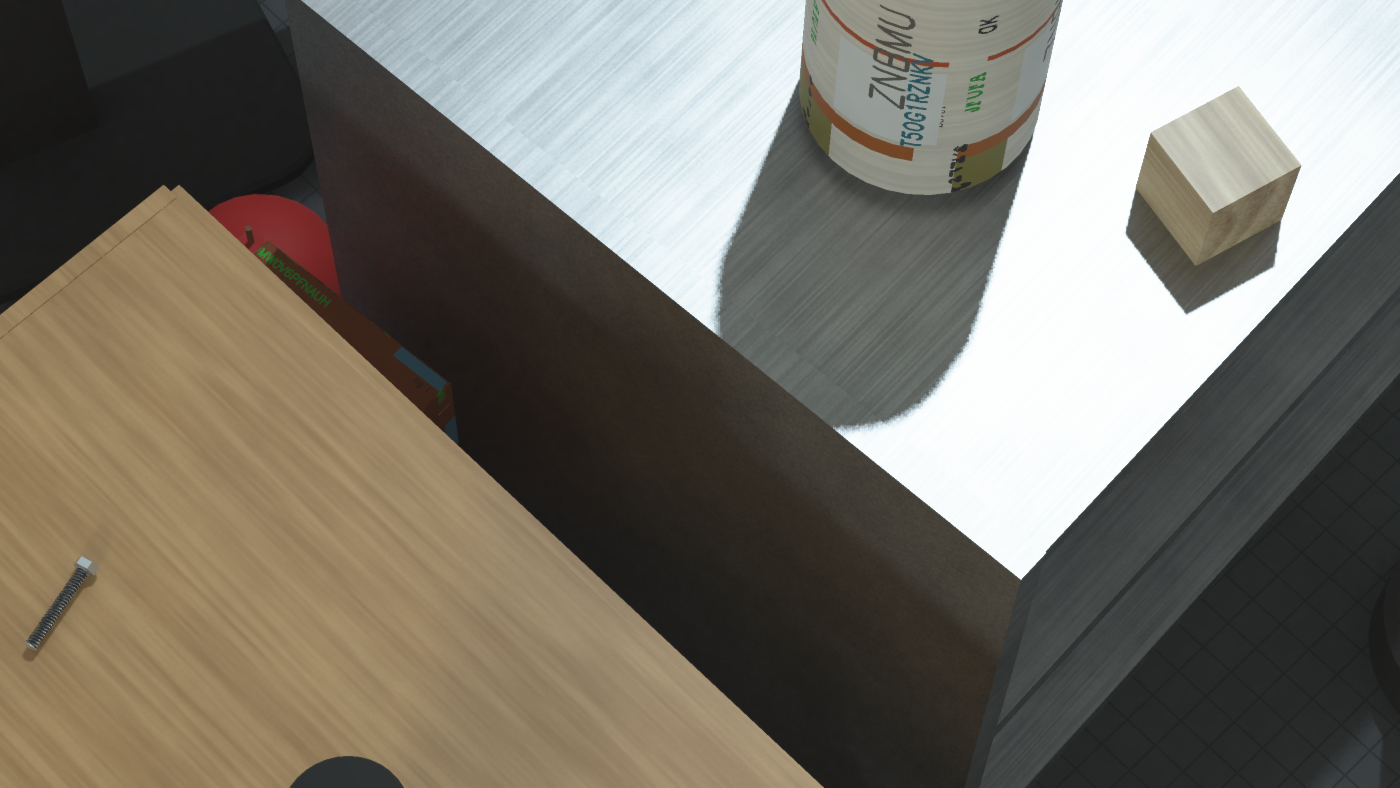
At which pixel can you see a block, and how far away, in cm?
(1217, 175), 89.1 cm

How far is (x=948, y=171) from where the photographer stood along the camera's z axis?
0.905 meters

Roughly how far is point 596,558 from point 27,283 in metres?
0.270

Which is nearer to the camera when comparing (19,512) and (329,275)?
(19,512)

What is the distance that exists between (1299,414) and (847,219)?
352 millimetres

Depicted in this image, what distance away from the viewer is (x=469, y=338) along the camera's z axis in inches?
41.85

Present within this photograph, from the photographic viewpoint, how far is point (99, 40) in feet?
4.200

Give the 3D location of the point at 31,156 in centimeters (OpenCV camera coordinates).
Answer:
(-27.3, -9.7, 125.5)

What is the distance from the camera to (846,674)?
102.8 cm

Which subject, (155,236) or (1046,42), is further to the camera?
(155,236)

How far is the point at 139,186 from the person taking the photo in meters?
1.249

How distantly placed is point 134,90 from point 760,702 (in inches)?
14.98

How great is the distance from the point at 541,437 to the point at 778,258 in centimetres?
19.5

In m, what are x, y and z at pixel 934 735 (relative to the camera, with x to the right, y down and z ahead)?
(0.077, 0.112, 1.009)

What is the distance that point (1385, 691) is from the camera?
45.75 inches

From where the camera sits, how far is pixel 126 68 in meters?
1.274

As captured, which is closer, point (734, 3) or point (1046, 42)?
point (1046, 42)

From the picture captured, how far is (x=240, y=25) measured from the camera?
1.285 meters
